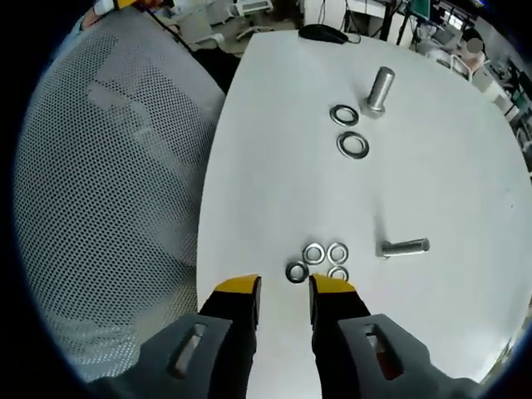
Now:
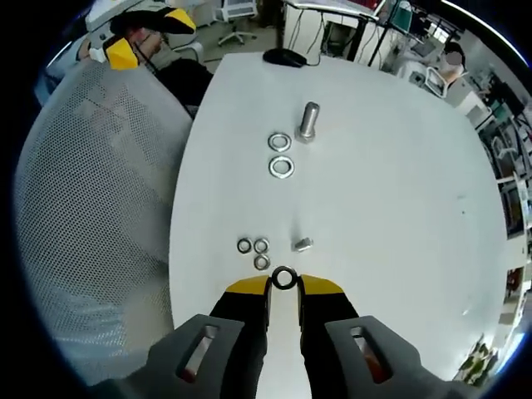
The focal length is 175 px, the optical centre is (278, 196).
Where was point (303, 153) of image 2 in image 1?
[375, 129]
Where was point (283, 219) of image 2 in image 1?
[364, 213]
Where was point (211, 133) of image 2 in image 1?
[253, 106]
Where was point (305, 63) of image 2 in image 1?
[347, 40]
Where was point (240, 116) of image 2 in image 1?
[288, 88]
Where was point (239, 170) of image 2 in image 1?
[299, 149]
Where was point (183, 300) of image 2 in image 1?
hidden
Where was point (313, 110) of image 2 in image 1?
[388, 75]
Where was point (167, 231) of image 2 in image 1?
[196, 233]
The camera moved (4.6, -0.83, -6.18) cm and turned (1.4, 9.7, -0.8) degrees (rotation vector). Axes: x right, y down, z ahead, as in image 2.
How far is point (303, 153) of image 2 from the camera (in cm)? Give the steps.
Same point in image 1: (375, 129)
Lens distortion: too large to triangulate
Depth ~ 25.3 cm
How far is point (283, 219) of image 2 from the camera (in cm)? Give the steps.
Same point in image 1: (364, 213)
Lens distortion: too large to triangulate
Depth ~ 21.8 cm
